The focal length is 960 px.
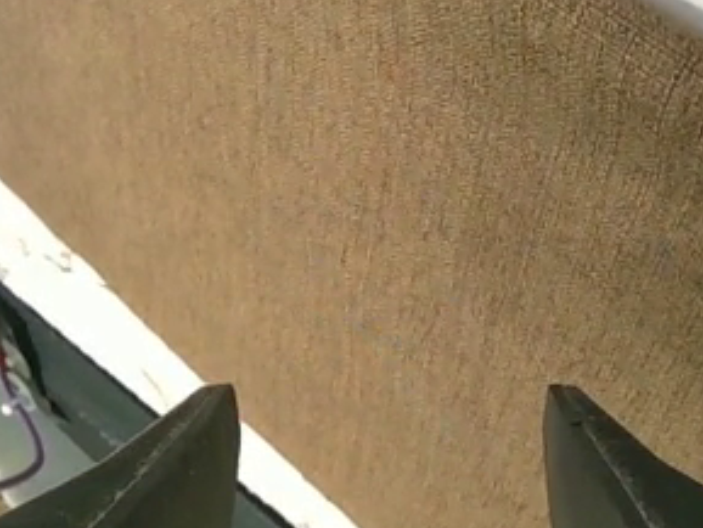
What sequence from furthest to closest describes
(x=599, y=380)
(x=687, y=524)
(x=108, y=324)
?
(x=108, y=324), (x=599, y=380), (x=687, y=524)

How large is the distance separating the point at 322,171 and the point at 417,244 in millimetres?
32

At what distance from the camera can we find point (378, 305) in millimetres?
243

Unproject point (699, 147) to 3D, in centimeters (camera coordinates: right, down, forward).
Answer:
(5.2, -1.7, 13.9)

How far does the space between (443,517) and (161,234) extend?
5.23 inches

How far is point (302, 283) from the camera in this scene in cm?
26.7

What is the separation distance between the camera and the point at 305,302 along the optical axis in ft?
0.898

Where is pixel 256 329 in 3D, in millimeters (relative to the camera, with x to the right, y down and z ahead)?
(-30, 21, 310)

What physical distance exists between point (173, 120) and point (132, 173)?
0.051 meters

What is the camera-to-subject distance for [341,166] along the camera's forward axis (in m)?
0.221

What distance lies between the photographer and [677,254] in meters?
0.154

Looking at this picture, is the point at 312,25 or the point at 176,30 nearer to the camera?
the point at 312,25

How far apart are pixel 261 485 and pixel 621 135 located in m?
0.291

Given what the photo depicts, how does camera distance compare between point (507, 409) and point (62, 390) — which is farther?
point (62, 390)

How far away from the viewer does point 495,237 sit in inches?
7.56

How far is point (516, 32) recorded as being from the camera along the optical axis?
156 millimetres

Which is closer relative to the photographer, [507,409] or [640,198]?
[640,198]

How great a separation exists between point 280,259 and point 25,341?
37.7 cm

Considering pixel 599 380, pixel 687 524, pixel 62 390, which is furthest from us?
pixel 62 390

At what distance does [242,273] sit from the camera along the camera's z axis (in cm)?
29.5

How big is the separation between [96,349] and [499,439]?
1.003ft

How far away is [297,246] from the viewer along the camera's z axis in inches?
10.16

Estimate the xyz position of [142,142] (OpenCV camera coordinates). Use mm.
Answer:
(-63, -37, 299)
